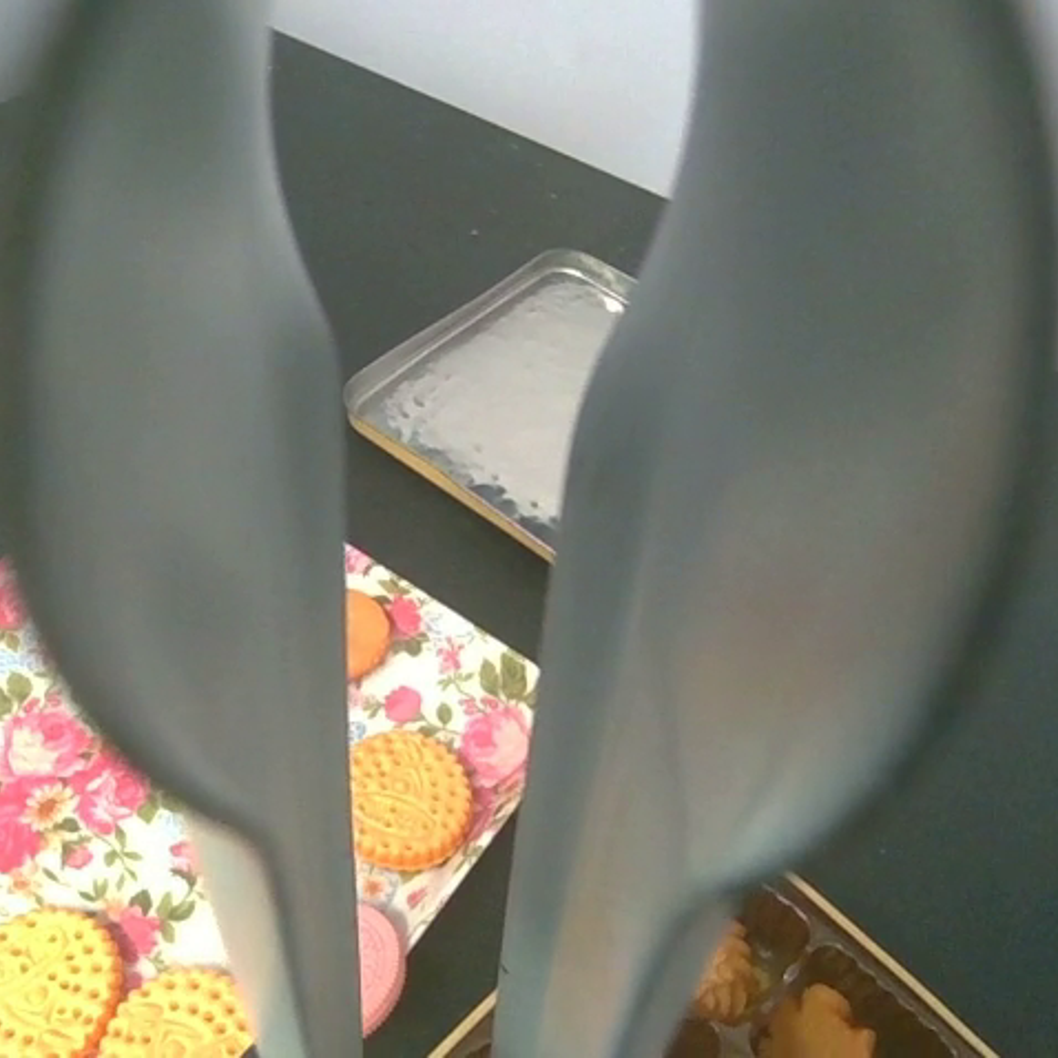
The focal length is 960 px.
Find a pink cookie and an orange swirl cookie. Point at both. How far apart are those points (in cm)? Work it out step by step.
Pink cookie: pixel (379, 941), depth ≈ 28.9 cm
Orange swirl cookie: pixel (412, 793), depth ≈ 32.0 cm
Gap across the image ≈ 3.8 cm
Depth gap = 32.0 - 28.9 = 3.1 cm
Straight-line distance = sqrt(gap across the image^2 + depth gap^2) = sqrt(3.8^2 + 3.1^2) = 4.9 cm
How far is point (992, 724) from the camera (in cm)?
36.8
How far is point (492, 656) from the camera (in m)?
0.361
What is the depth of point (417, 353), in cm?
48.8
